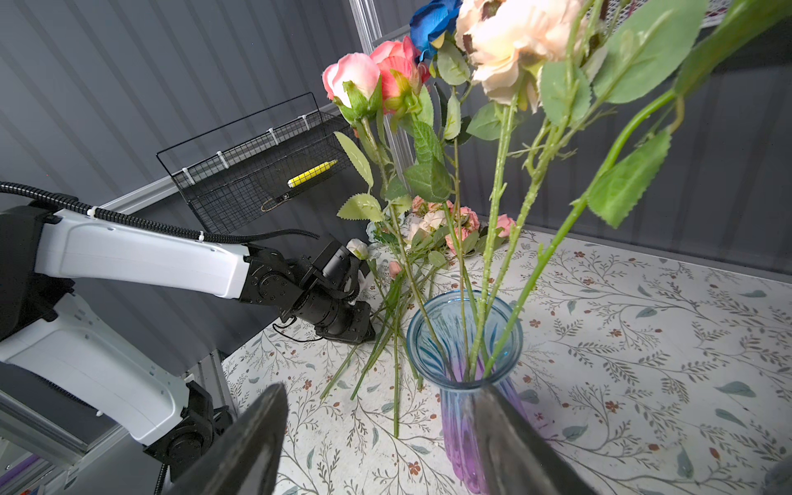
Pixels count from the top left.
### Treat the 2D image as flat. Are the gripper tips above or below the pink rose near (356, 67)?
below

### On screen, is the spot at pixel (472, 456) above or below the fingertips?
below

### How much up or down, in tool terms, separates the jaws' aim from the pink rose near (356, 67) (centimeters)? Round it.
11 centimetres up

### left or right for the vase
right

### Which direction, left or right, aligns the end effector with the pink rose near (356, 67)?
left

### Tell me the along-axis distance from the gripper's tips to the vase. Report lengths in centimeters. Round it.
approximately 16 centimetres

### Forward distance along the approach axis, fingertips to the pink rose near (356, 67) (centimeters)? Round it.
approximately 25 centimetres

